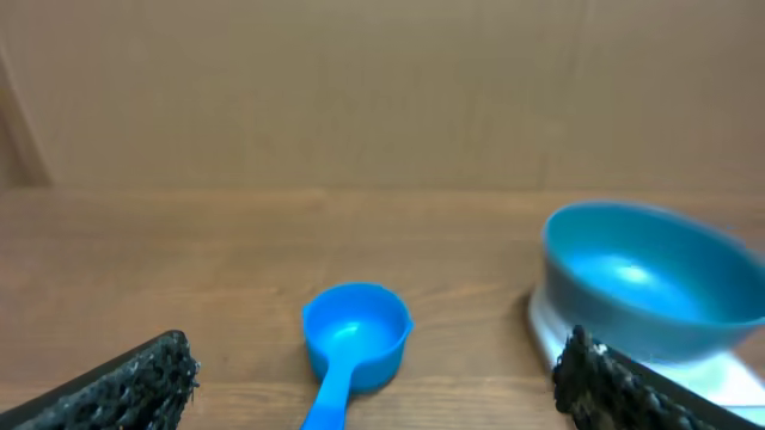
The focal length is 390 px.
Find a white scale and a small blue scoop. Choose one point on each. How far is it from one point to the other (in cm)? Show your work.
White scale: pixel (718, 376), depth ≈ 30.8 cm
Small blue scoop: pixel (356, 321), depth ≈ 36.2 cm
Offset across the image ≈ 29.6 cm
Depth offset = 36.2 − 30.8 = 5.4 cm
Straight-line distance = √(offset across the image² + depth offset²) = √(29.6² + 5.4²) = 30.1 cm
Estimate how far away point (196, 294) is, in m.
0.412
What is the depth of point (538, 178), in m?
0.655
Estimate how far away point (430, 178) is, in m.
0.646
